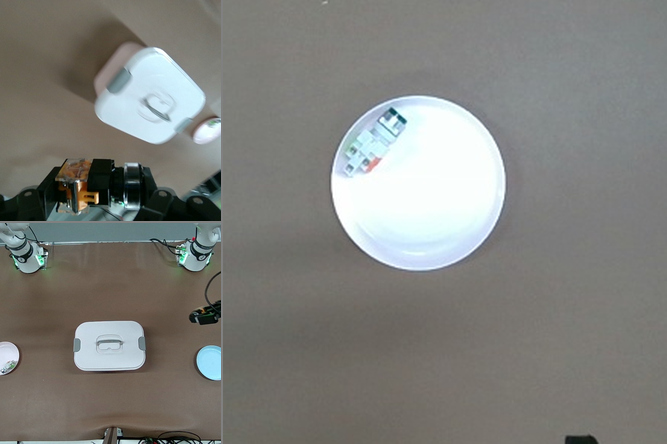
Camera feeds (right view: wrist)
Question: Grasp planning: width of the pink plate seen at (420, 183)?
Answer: 18.5 cm

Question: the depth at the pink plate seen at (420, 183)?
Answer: 63.8 cm

